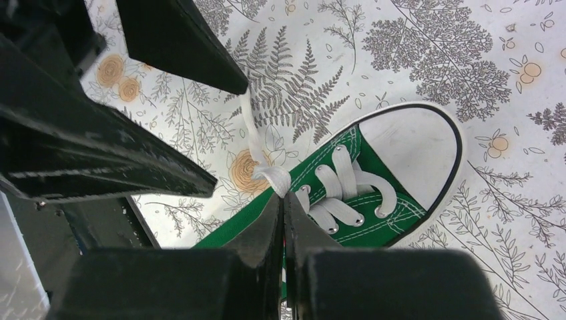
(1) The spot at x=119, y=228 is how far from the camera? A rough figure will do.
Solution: approximately 0.28 meters
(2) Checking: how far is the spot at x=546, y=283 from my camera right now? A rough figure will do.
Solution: approximately 0.19 meters
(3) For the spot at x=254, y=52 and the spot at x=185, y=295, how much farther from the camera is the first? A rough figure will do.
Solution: approximately 0.25 meters
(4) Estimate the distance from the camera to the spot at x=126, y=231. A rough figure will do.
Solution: approximately 0.28 meters
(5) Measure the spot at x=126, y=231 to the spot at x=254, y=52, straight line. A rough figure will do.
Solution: approximately 0.22 meters
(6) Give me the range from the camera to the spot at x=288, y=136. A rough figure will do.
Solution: approximately 0.25 meters
